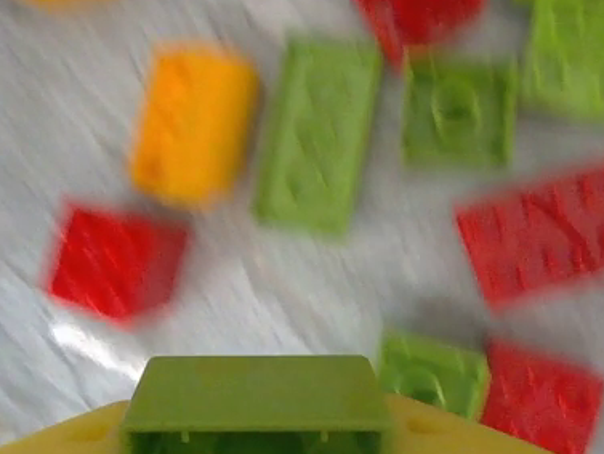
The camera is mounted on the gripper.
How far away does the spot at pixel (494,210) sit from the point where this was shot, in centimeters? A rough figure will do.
19 centimeters
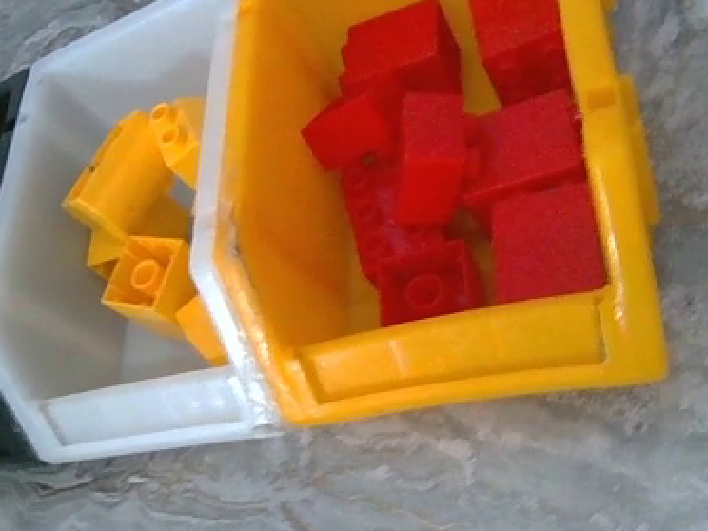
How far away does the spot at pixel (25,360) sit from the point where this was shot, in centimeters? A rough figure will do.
29 centimeters
